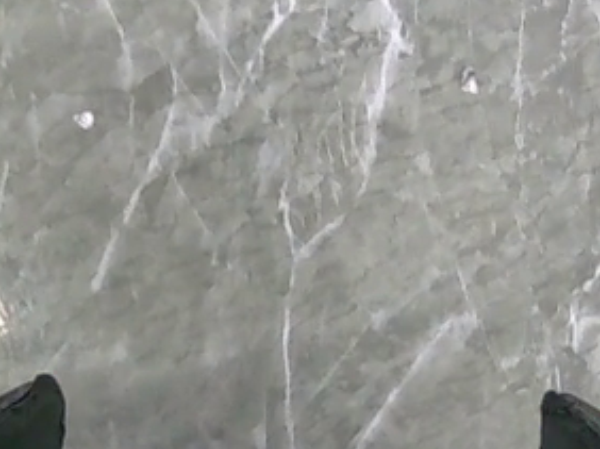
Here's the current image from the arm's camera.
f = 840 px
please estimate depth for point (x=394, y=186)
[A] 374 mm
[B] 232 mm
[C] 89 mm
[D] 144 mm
[A] 374 mm
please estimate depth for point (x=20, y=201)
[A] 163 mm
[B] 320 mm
[B] 320 mm
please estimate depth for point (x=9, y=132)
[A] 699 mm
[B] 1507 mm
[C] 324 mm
[C] 324 mm
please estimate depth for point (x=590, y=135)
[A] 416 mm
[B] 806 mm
[A] 416 mm
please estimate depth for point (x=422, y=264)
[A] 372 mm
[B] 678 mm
[A] 372 mm
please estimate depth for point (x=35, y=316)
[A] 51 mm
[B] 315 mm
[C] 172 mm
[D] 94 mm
[B] 315 mm
